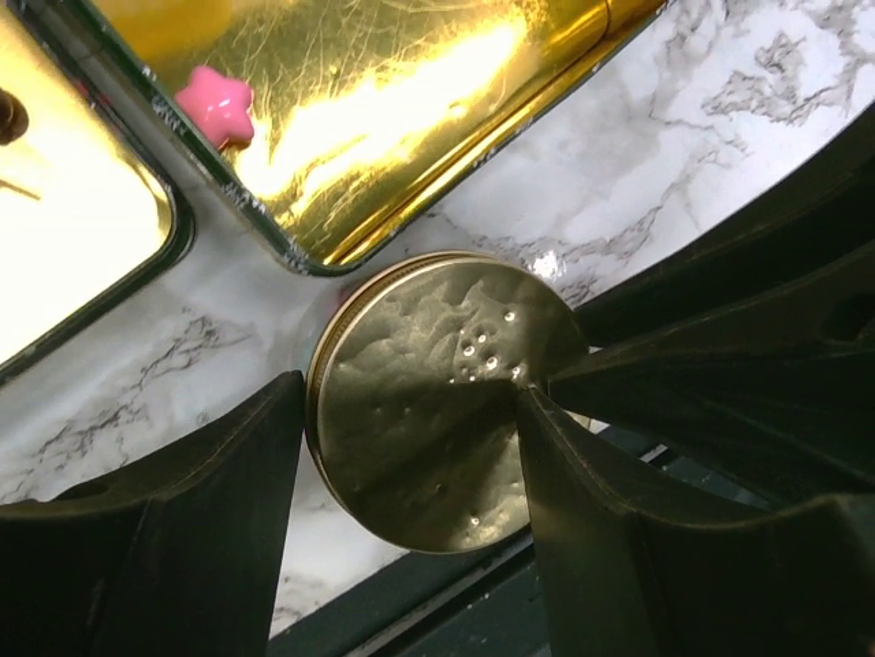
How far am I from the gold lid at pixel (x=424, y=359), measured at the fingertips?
Roughly 2 cm.
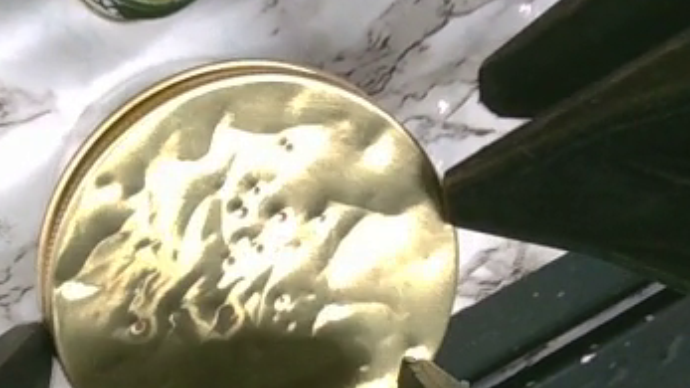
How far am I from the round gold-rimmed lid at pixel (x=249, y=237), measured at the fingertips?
Roughly 3 cm.
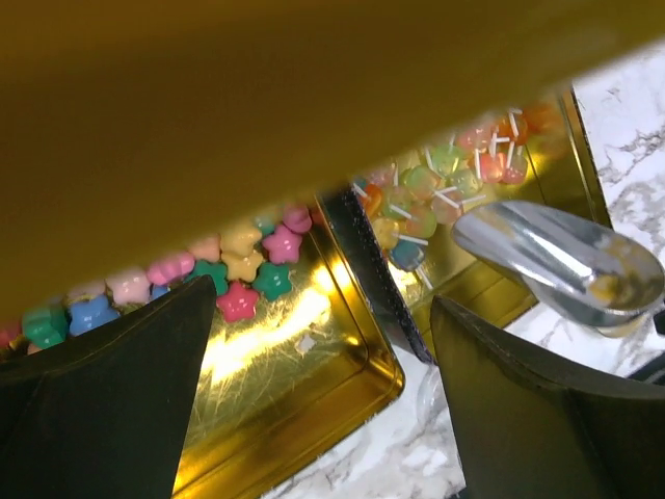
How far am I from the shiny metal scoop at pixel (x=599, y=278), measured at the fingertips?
Roughly 16 cm.
